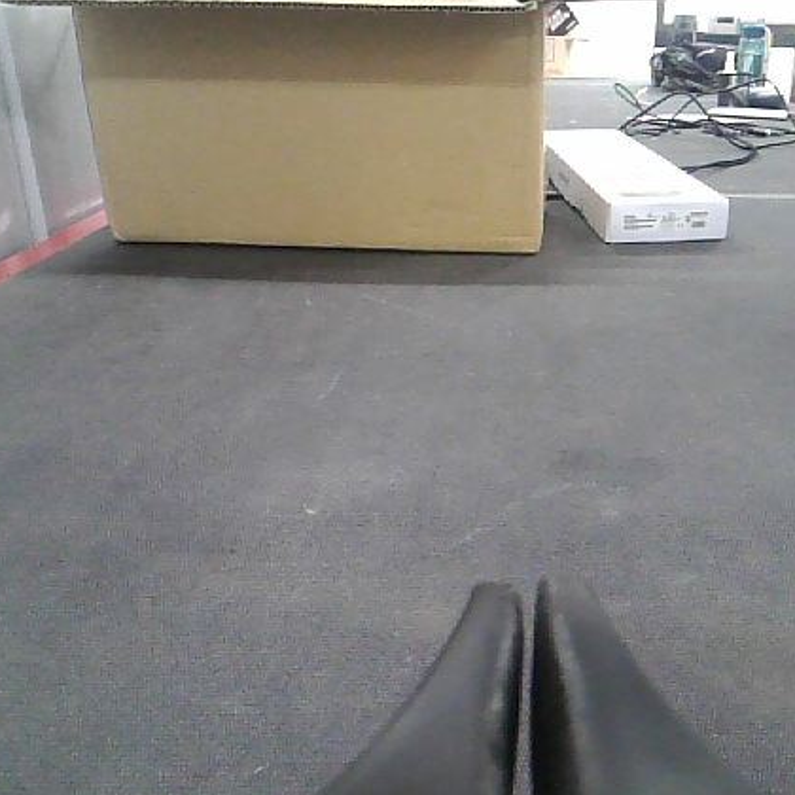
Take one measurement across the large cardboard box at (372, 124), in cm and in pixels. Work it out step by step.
True size ~ 45.2 cm
Edges: (91, 124), (544, 124)
Apparent size = 544 - 91 = 453 px
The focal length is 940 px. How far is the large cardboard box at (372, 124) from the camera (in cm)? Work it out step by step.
Depth = focal length * true size / apparent size = 940 * 45.2 / 453 = 93.8 cm
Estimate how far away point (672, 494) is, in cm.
51.2
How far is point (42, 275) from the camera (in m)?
0.896
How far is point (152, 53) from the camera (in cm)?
91.3
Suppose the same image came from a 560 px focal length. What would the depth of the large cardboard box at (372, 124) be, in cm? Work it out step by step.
Depth = focal length * true size / apparent size = 560 * 45.2 / 453 = 55.9 cm
